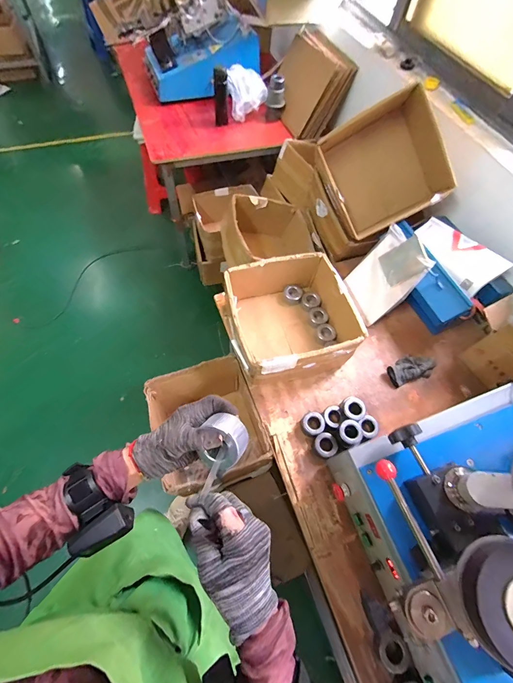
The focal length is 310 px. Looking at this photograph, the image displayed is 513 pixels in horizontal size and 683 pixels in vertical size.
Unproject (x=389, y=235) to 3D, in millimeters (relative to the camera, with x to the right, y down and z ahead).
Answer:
(414, -332, 956)

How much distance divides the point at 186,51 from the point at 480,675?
229.8cm

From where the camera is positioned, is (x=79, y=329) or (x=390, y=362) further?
(x=79, y=329)

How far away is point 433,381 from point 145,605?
3.005 ft

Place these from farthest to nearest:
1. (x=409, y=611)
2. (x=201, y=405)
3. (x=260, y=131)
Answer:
(x=260, y=131)
(x=409, y=611)
(x=201, y=405)

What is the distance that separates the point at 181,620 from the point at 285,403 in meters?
0.55

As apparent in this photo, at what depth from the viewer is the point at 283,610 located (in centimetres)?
30.9

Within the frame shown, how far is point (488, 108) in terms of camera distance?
3.039 ft

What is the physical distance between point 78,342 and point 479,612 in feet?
5.96

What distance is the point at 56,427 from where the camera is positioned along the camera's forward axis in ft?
4.72

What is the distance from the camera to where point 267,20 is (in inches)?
52.28

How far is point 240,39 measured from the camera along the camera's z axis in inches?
55.90

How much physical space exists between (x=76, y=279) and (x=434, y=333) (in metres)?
1.89

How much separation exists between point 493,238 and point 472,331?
0.959ft

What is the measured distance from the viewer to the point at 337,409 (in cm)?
85.0

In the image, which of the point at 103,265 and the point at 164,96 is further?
the point at 103,265

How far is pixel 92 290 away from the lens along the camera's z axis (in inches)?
70.51

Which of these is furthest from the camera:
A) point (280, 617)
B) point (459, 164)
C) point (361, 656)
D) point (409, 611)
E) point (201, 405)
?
point (459, 164)

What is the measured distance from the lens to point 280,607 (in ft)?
1.03

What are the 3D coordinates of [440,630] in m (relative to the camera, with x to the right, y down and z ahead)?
(0.262, 0.412, 0.436)

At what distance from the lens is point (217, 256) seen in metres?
1.41

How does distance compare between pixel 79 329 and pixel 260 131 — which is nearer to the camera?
pixel 260 131

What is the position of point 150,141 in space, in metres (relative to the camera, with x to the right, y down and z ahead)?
(-0.470, -0.889, 1.358)
